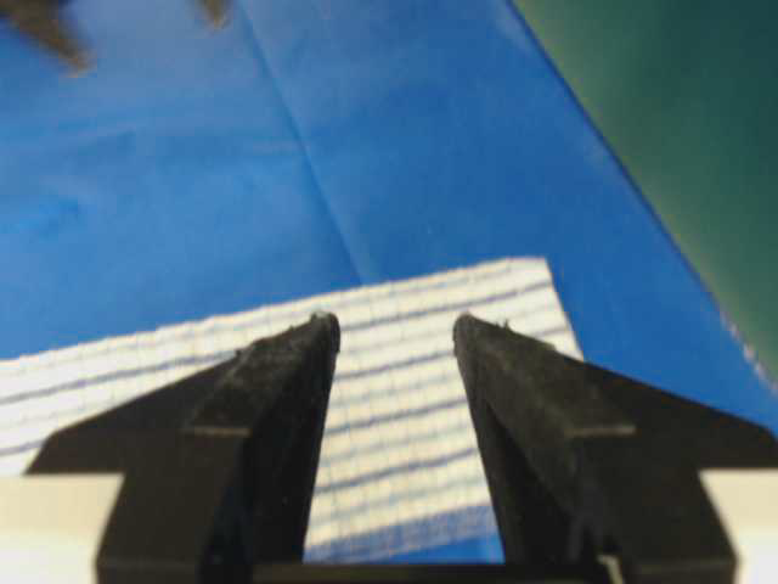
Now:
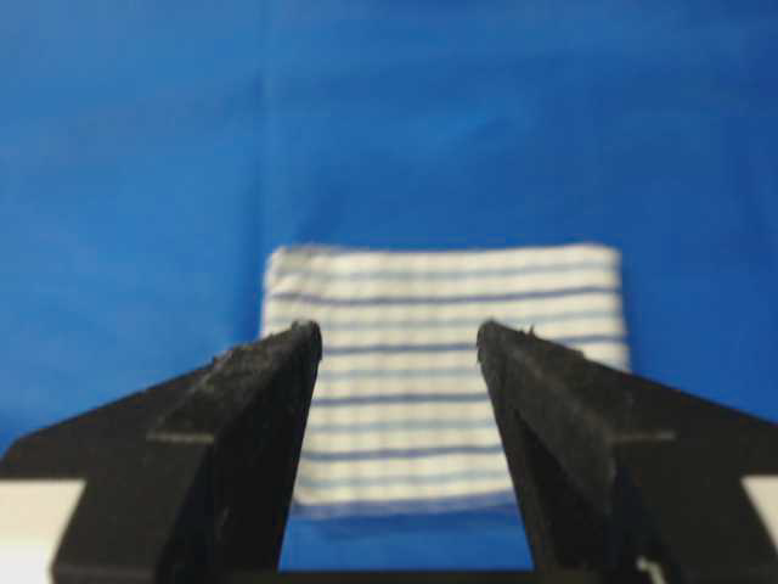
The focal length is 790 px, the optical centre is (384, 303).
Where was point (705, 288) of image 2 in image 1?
hidden
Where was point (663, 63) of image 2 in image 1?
[241, 136]
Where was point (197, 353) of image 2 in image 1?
out of view
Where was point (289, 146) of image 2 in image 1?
out of view
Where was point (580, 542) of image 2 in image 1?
on the gripper
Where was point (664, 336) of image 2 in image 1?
hidden
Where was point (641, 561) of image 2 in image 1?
on the gripper
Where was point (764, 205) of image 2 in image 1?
[349, 249]
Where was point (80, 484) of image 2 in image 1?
on the gripper
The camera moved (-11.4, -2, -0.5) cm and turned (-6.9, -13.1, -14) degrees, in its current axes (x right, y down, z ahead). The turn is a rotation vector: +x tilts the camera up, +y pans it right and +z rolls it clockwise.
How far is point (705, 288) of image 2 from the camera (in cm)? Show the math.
Same point in image 1: hidden, so can't triangulate
Estimated depth ≈ 40.9 cm
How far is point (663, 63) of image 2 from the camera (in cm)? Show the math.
Same point in image 1: (241, 136)
Lens distortion: small
With the camera's turn undone = (241, 136) rotated by (6.9, 13.1, 14) degrees = (477, 28)
Disparity in x = 477 - 663 = -186 px
Pixels from centre = 477 - 384 = 93 px
Depth = (focal length * move right - pixels from centre * move ahead) / disparity = (790 * (-11.4) - 93 * (-0.5)) / (-186) = (-9006 - (-46.5)) / (-186) = -8959.5 / (-186) = 48.2 cm
